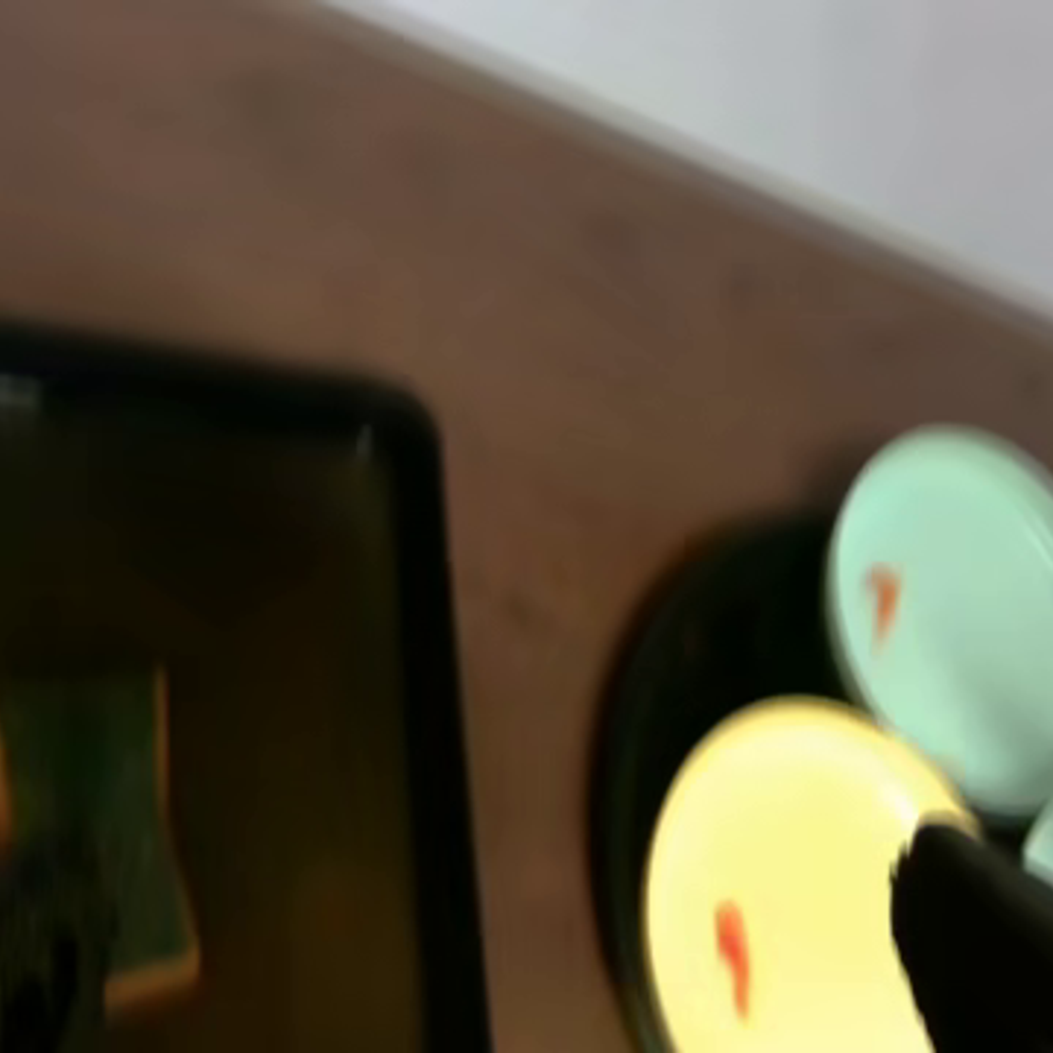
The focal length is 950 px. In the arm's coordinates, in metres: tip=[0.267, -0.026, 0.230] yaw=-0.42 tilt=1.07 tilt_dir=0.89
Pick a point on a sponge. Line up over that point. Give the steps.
Sponge: pixel (65, 729)
Where the gripper would land: (160, 1025)
Gap right in the image ≈ -0.045 m
Gap up in the image ≈ 0.079 m
Image right, in the arm's axes = (cos(yaw), sin(yaw)) = (cos(-0.42), sin(-0.42)) = (0.913, -0.408)
Image up, in the arm's axes = (-sin(yaw), cos(yaw)) = (0.408, 0.913)
Move = gap right × image right + gap up × image up = -0.045 × (0.913, -0.408) + 0.079 × (0.408, 0.913) = (-0.009, 0.090) m
Goal = tip + move = (0.267, -0.026) + (-0.009, 0.090) = (0.258, 0.064) m
Length of the move = √((-0.009)² + 0.090²) = 0.090 m
Lined up before the move (within 0.02 m)? 0.090 ≥ 0.02, so no
